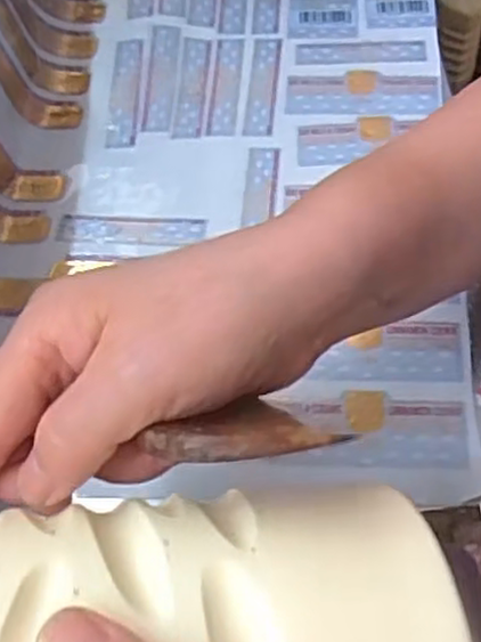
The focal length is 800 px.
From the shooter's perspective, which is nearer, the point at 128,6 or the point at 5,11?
the point at 5,11

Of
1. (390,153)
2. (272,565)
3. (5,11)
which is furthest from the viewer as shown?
(5,11)

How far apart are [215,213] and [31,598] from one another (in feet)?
0.886

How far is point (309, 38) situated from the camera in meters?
0.511

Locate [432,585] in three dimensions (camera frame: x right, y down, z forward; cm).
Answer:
(5.6, 7.5, 23.7)

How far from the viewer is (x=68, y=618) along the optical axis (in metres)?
0.204

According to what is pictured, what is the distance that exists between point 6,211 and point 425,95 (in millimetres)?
258

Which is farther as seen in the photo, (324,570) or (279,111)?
(279,111)

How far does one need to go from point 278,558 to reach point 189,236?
0.247 metres

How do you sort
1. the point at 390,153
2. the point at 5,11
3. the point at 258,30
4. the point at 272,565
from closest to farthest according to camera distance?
1. the point at 272,565
2. the point at 390,153
3. the point at 5,11
4. the point at 258,30

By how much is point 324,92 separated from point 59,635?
1.220 feet

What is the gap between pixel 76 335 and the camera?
25.3 cm

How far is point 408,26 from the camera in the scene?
507 millimetres

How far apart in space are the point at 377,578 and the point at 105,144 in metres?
0.333

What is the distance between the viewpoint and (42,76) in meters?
0.504

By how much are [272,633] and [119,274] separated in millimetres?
115

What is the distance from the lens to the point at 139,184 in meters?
0.471

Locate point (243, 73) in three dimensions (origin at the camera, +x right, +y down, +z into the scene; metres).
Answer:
(0.001, -0.159, 0.504)

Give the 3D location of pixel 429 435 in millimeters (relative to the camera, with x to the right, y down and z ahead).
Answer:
(89, 53, 379)

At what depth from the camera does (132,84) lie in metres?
0.506

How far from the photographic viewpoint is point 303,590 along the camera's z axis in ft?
0.742

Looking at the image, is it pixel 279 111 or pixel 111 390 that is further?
pixel 279 111

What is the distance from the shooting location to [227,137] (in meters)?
0.480
